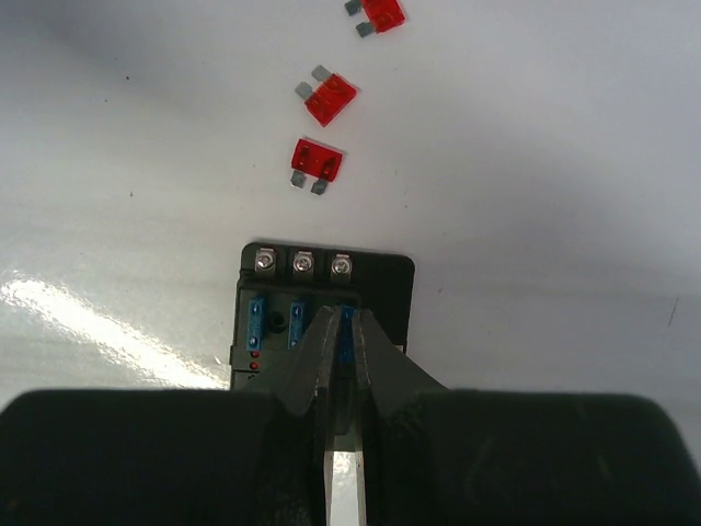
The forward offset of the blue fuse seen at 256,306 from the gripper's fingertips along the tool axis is 0.011 m.
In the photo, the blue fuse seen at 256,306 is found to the left of the gripper.
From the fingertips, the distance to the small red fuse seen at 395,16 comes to 0.120 m.
